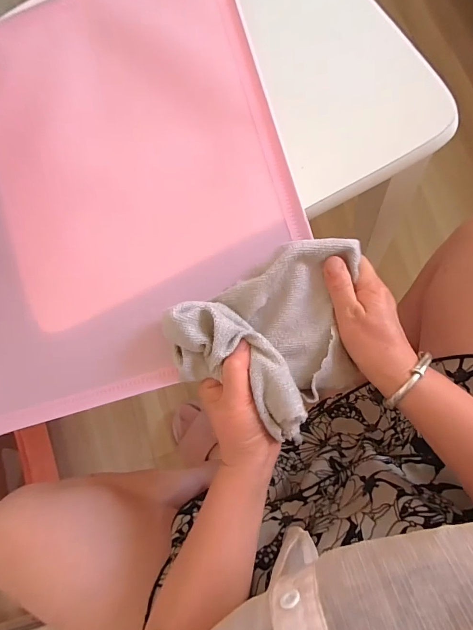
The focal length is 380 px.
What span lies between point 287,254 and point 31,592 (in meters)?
0.39

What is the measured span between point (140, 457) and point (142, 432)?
0.05 metres

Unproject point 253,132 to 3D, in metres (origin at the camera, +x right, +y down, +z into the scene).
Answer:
(0.018, -0.168, 0.363)

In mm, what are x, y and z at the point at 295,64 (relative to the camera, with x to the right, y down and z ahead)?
(59, -236, 371)

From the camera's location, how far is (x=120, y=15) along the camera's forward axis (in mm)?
428

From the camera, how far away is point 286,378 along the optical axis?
0.29 meters

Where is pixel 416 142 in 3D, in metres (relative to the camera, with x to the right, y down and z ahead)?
(0.157, -0.148, 0.328)

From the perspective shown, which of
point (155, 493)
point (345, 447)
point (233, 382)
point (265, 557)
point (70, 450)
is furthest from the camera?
point (70, 450)

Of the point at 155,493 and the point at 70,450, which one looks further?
the point at 70,450

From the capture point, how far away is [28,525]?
0.38 metres

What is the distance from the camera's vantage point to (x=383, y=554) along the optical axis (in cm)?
18.8

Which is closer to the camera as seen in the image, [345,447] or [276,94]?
[276,94]

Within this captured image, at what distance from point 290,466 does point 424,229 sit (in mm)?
543

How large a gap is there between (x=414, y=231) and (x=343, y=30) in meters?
0.46

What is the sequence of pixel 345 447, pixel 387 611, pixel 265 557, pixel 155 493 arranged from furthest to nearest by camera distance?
pixel 155 493, pixel 345 447, pixel 265 557, pixel 387 611

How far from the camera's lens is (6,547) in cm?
37.3

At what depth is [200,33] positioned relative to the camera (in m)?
0.40

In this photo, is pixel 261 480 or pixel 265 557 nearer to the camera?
pixel 261 480

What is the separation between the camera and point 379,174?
0.34m

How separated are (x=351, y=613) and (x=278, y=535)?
195mm

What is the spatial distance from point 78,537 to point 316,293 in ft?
1.09

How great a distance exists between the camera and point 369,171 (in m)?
0.34

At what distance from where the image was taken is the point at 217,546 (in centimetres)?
28.7
